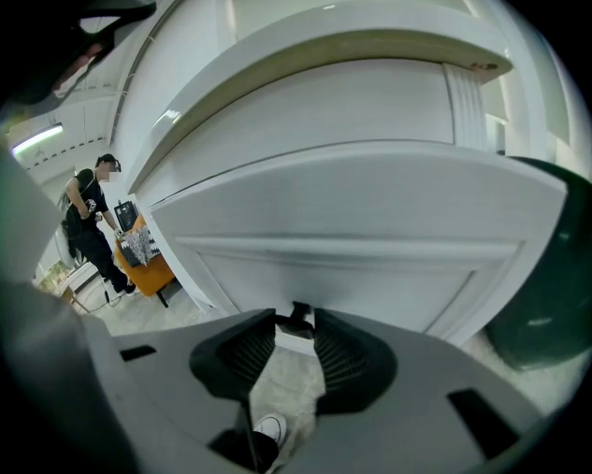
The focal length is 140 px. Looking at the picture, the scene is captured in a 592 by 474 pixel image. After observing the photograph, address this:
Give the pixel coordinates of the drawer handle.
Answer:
[301,311]

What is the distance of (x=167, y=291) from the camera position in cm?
85.2

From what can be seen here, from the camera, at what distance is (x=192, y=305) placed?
76.2 cm

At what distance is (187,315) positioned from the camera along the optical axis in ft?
2.261

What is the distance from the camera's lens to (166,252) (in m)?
0.478

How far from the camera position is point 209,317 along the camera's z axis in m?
0.666
